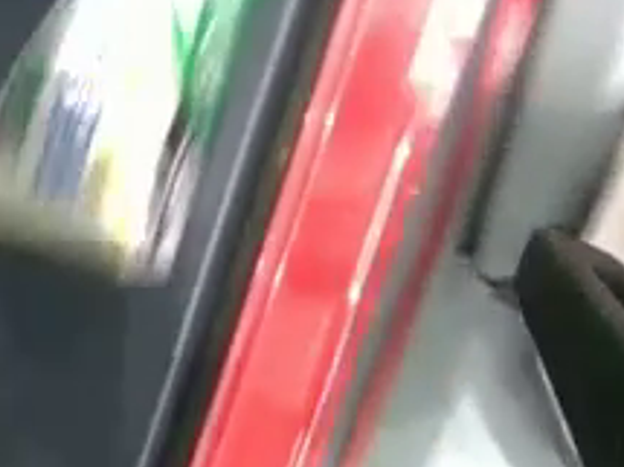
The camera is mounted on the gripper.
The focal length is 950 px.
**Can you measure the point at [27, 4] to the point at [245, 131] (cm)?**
6.1 centimeters

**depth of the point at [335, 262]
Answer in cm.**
22.9 centimeters

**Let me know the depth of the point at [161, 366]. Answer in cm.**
21.2 centimeters

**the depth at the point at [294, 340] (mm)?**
225 millimeters

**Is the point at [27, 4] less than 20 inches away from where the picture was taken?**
yes

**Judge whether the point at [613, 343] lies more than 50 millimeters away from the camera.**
yes

